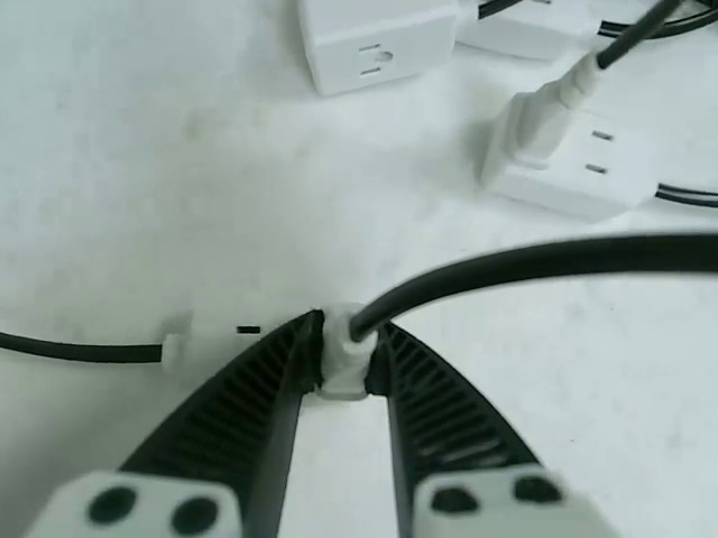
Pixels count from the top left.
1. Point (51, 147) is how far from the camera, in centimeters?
17.0 centimeters or so.
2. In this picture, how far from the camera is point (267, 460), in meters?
Around 0.088 meters.
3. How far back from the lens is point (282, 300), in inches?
Looks like 6.5 inches.
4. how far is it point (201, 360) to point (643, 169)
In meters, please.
Estimated: 0.150 meters.
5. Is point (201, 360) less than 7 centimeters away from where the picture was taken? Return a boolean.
false
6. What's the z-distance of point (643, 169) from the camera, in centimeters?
Its depth is about 16.4 centimeters.
